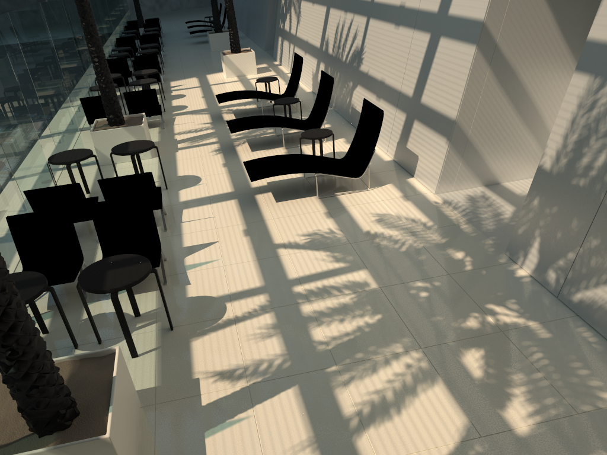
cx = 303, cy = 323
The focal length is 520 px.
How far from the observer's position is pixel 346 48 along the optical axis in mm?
11297

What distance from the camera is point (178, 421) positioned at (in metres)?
4.32

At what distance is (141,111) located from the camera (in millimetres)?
11758

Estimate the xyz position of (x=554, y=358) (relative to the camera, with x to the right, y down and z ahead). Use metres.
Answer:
(2.23, 0.31, 4.58)

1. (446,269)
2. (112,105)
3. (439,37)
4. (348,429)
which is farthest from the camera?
(112,105)

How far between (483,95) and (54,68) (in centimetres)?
736

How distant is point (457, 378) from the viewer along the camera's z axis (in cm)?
447

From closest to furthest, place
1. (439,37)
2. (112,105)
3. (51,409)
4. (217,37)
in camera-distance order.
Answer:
1. (51,409)
2. (439,37)
3. (112,105)
4. (217,37)

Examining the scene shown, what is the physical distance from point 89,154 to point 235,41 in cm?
1032

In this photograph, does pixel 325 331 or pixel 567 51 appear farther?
pixel 567 51

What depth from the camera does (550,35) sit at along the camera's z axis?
6765 millimetres

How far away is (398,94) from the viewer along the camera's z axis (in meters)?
8.85

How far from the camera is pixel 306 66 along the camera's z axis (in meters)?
14.5

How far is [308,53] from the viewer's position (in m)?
14.2

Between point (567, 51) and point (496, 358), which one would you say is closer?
point (496, 358)

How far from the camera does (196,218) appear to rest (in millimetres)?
7669

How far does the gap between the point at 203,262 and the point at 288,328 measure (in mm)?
1910

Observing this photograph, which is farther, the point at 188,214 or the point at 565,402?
the point at 188,214

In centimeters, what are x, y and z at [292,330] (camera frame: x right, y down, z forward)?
(-11, 7, 522)

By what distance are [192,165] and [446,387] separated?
23.5ft

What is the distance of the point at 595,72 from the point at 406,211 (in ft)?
9.51

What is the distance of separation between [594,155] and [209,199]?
5428mm

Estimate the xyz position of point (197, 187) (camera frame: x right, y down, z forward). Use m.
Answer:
(-1.79, -2.30, 8.72)
